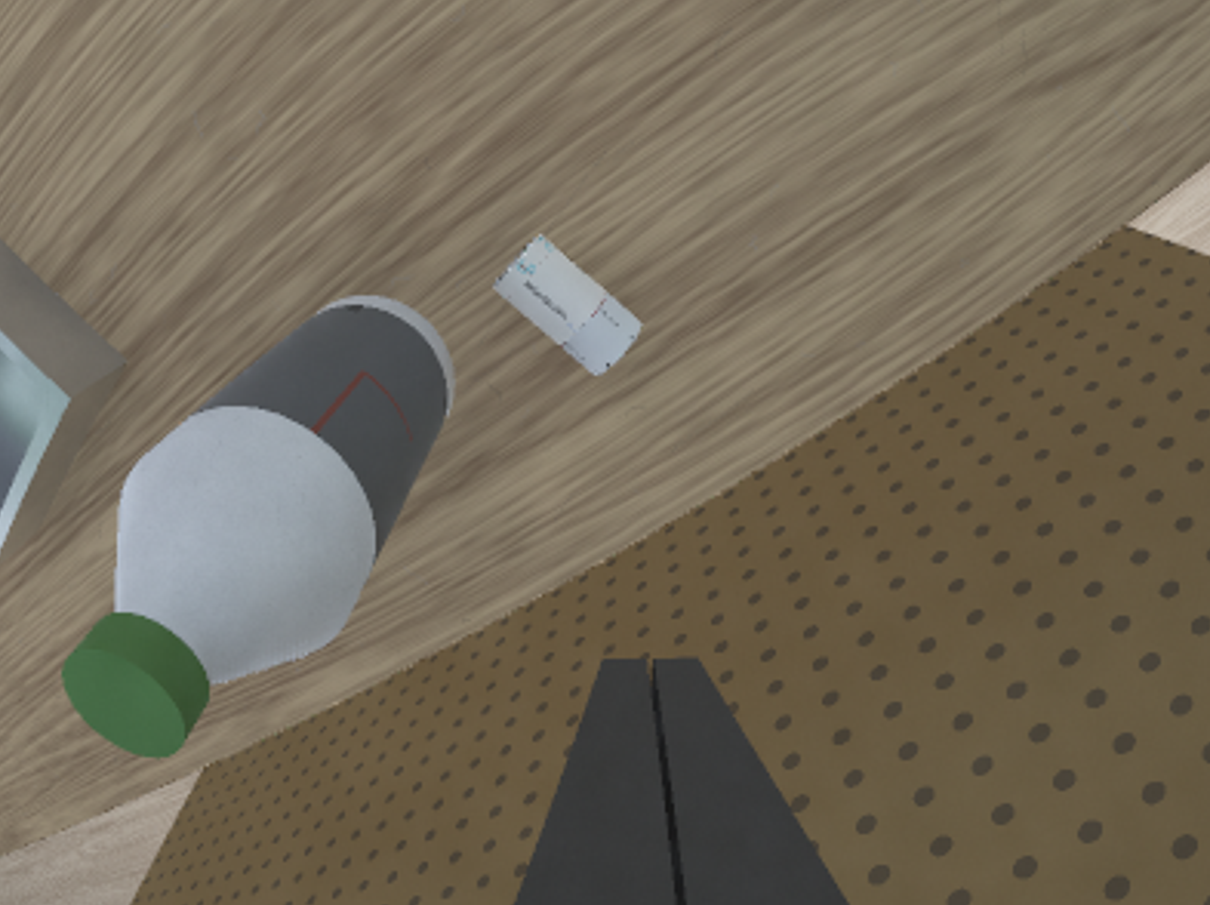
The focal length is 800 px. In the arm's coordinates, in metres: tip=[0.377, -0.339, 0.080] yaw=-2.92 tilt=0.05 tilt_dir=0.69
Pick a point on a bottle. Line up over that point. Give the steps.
Bottle: pixel (260, 518)
Where the gripper would land: (631, 337)
Gap right in the image ≈ -0.085 m
Gap up in the image ≈ -0.005 m
Image right, in the arm's axes = (cos(yaw), sin(yaw)) = (cos(-2.92), sin(-2.92)) = (-0.976, -0.220)
Image up, in the arm's axes = (-sin(yaw), cos(yaw)) = (0.220, -0.976)
Move = gap right × image right + gap up × image up = -0.085 × (-0.976, -0.220) + (-0.005) × (0.220, -0.976) = (0.082, 0.024) m
Target = tip + move = (0.377, -0.339) + (0.082, 0.024) = (0.459, -0.315) m
Length of the move = √(0.082² + 0.024²) = 0.085 m
Lined up before the move (within 0.02 m)? 0.085 ≥ 0.02, so no
